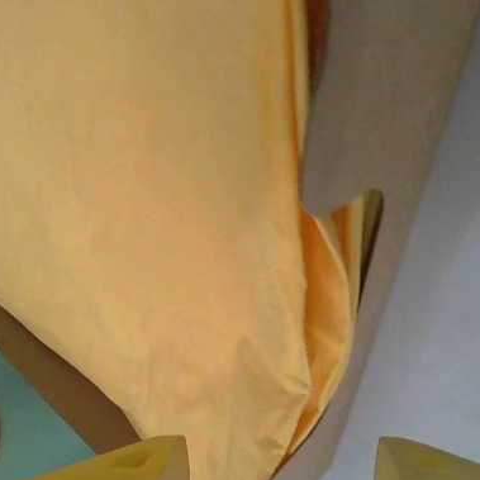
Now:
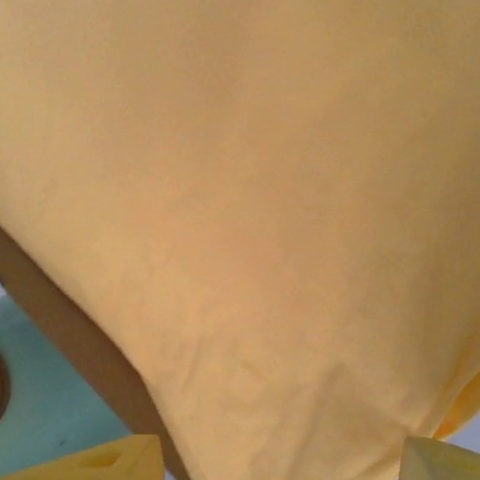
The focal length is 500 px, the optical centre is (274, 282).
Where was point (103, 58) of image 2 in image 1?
[60, 212]
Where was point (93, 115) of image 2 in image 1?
[56, 245]
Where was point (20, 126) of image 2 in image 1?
[1, 234]
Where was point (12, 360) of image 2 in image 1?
[1, 408]
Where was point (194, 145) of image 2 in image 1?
[130, 291]
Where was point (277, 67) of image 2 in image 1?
[180, 268]
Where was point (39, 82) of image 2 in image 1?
[14, 210]
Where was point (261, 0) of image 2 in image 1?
[164, 225]
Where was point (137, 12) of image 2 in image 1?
[82, 194]
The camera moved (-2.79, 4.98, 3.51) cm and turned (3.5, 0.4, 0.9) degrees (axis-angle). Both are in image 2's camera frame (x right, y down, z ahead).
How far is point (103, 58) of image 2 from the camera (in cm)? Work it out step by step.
In image 1: (60, 212)
Lens distortion: small
With the camera's turn undone = (60, 212) rotated by (-3.5, -0.4, -0.9) degrees = (56, 246)
Shift in y = 246 - 58 = 188 px
Pixels from centre = 246 - 282 = -36 px
Depth = (focal length * move down - pixels from centre * move ahead) / shift = (500 * 4.98 - (-36) * 3.51) / 188 = (2490 - (-126.36)) / 188 = 2616.36 / 188 = 13.9 cm
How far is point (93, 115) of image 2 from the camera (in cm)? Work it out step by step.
In image 1: (56, 245)
Lens distortion: small
With the camera's turn undone = (56, 245) rotated by (-3.5, -0.4, -0.9) degrees = (52, 279)
Shift in y = 279 - 115 = 164 px
Pixels from centre = 279 - 282 = -3 px
Depth = (focal length * move down - pixels from centre * move ahead) / shift = (500 * 4.98 - (-3) * 3.51) / 164 = (2490 - (-10.53)) / 164 = 2500.53 / 164 = 15.2 cm
